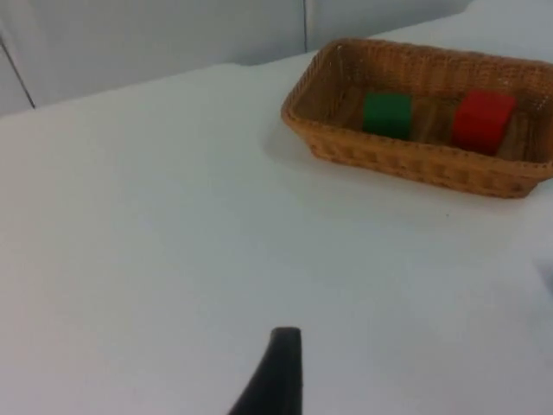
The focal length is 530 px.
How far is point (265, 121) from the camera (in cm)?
66.9
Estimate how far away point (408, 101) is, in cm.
57.7
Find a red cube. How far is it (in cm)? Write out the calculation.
Pixel: (482, 116)
Edges: (456, 111), (505, 129)
Apparent span = sqrt((505 - 456)**2 + (129 - 111)**2) = 52 px
Real span ~ 5.2 cm
Distance = focal length * real span / apparent span = 530 * 5.2 / 52 = 53.0 cm
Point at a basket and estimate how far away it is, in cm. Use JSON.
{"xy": [323, 105], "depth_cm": 64.2}
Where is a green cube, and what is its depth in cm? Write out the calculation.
Pixel: (386, 111)
Edges: (362, 113), (411, 117)
Apparent span = sqrt((411 - 362)**2 + (117 - 113)**2) = 49 px
Real span ~ 5.0 cm
Distance = focal length * real span / apparent span = 530 * 5.0 / 49 = 54.1 cm
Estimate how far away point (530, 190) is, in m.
0.53
